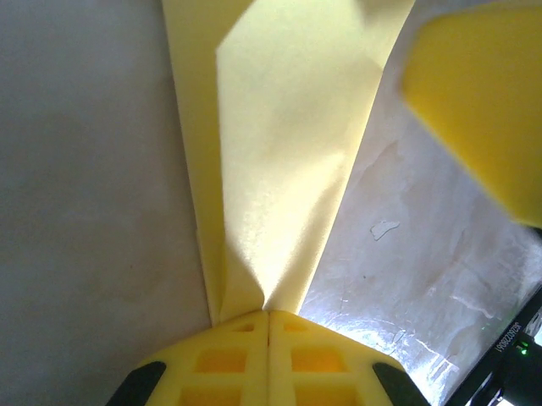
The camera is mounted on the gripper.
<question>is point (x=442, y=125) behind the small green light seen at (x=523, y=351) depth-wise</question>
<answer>No</answer>
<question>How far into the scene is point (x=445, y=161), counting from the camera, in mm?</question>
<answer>127 millimetres</answer>
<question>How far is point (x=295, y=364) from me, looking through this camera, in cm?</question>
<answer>7.2 centimetres</answer>
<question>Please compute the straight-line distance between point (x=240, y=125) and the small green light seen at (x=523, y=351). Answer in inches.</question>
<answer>14.7 inches</answer>
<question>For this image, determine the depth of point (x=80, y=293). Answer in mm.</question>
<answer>60 millimetres</answer>
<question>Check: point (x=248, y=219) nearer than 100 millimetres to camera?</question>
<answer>Yes</answer>
